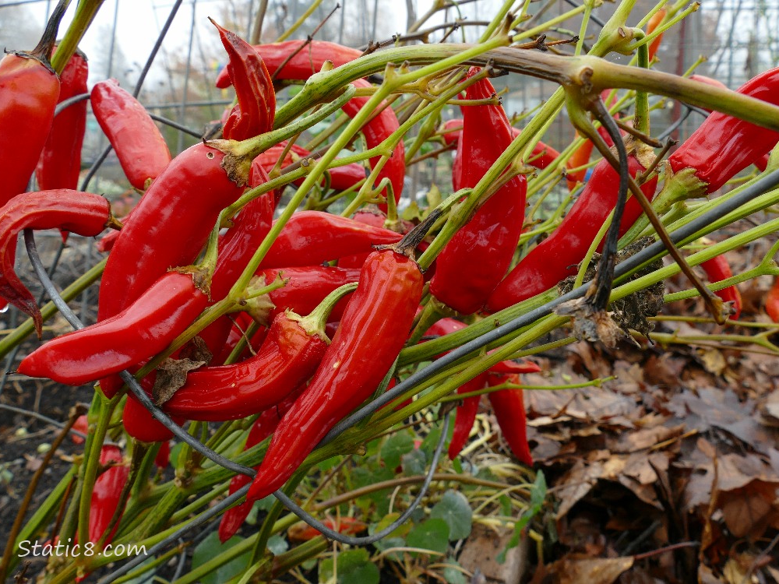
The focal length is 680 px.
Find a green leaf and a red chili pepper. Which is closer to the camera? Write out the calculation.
Green leaf: at (526, 514), depth: about 44.6 cm
Red chili pepper: at (350, 359), depth: about 22.2 cm
Comparison: 22.2 < 44.6
Answer: red chili pepper
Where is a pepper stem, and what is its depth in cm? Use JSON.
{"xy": [322, 311], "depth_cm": 23.7}
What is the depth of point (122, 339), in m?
0.210
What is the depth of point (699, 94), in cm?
15.1
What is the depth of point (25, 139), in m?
0.258
